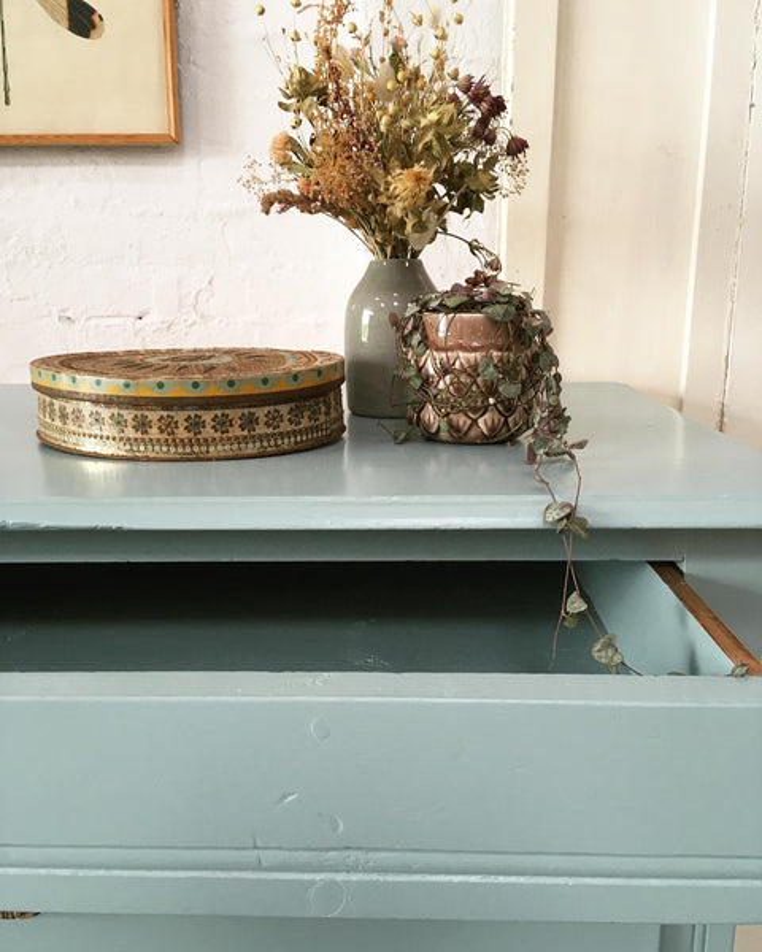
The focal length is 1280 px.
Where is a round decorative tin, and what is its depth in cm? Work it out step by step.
Location: (189, 403)
Edge pixels: (40, 403), (338, 400)
Size in the image = √((338 − 40)² + (403 − 400)²) = 298 px
Real size ≈ 23.3 cm
Distance = focal length × real size ÷ size in the image = 1280 × 23.3 ÷ 298 = 100.1 cm
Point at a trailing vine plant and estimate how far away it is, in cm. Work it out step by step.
Location: (510, 408)
Edge pixels: (450, 291), (621, 668)
Size in the image = √((621 − 450)² + (668 − 291)²) = 414 px
Real size ≈ 33.3 cm
Distance = focal length × real size ÷ size in the image = 1280 × 33.3 ÷ 414 = 103.0 cm
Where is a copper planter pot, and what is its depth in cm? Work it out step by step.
Location: (469, 383)
Edge pixels: (464, 313), (484, 441)
Size in the image = √((484 − 464)² + (441 − 313)²) = 130 px
Real size ≈ 10.5 cm
Distance = focal length × real size ÷ size in the image = 1280 × 10.5 ÷ 130 = 103.4 cm
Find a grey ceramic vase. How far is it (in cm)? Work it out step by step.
Location: (380, 335)
Edge pixels: (365, 414), (392, 259)
Size in the image = √((392 − 365)² + (414 − 259)²) = 157 px
Real size ≈ 14.2 cm
Distance = focal length × real size ÷ size in the image = 1280 × 14.2 ÷ 157 = 115.8 cm
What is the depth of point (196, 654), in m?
1.032
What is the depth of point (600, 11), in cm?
134.7
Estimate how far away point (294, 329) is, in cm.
152.6
